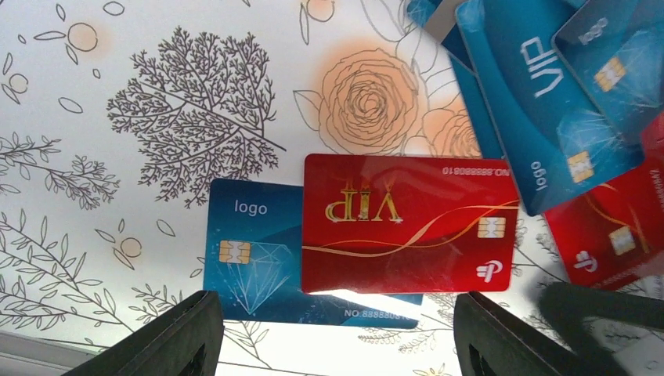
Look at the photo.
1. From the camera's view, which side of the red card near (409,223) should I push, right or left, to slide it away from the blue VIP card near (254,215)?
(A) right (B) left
B
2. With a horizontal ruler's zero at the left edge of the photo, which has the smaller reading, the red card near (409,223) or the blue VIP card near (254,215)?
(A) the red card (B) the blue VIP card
B
